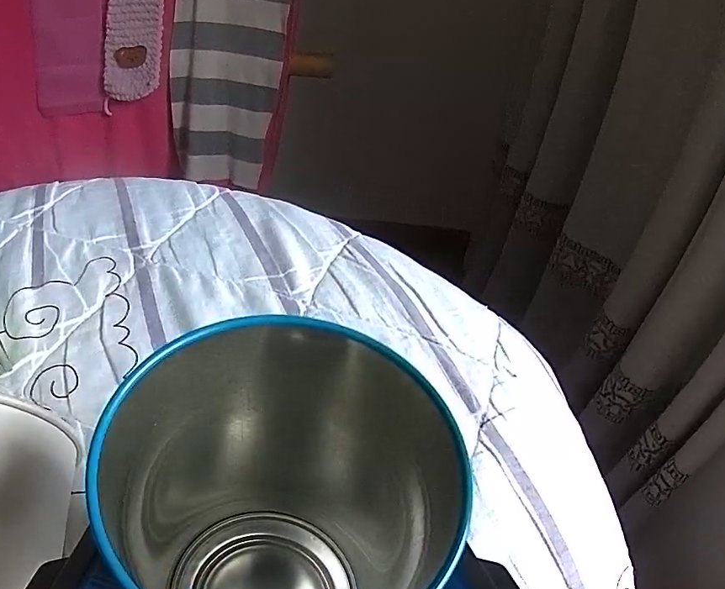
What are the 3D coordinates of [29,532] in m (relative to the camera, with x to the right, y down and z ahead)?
(-0.091, 0.064, 0.111)

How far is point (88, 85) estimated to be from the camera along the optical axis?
821 millimetres

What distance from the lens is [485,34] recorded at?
1082 millimetres

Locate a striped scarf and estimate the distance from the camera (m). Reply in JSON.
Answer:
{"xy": [234, 18], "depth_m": 0.805}

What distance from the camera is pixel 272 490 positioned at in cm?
12.2

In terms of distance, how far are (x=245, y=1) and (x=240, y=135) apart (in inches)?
10.50

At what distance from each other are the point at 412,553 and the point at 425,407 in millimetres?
29

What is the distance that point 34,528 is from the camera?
0.371 feet

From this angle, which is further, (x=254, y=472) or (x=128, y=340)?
(x=128, y=340)

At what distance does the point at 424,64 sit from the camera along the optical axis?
1.11 m

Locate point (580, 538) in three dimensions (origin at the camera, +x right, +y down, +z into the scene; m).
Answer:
(0.099, 0.098, 0.192)

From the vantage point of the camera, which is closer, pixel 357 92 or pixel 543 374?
pixel 543 374

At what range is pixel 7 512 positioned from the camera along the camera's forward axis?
10.7 cm

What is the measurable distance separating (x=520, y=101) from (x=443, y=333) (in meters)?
0.99

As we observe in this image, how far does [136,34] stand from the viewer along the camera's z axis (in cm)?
78.5

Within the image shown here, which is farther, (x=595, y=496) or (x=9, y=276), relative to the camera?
(x=9, y=276)

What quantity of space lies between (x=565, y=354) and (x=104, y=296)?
0.88 meters

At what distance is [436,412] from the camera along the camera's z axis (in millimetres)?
94
